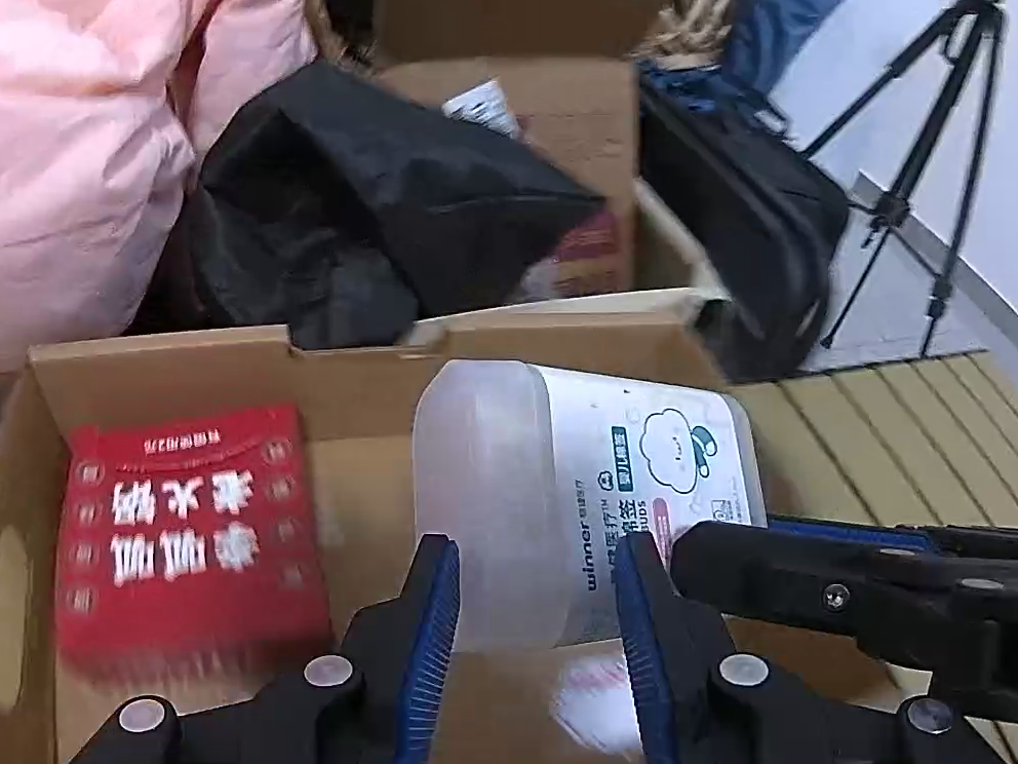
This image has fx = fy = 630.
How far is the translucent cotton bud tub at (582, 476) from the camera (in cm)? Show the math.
Physical size: about 5.5 cm
Edges: (589, 373), (589, 643)
Apparent size = 643 - 373 = 270 px
Distance from the camera = focal length * physical size / apparent size = 630 * 5.5 / 270 = 12.8 cm
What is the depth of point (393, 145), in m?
0.259
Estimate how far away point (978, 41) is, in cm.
61.7
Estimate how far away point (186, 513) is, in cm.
20.5
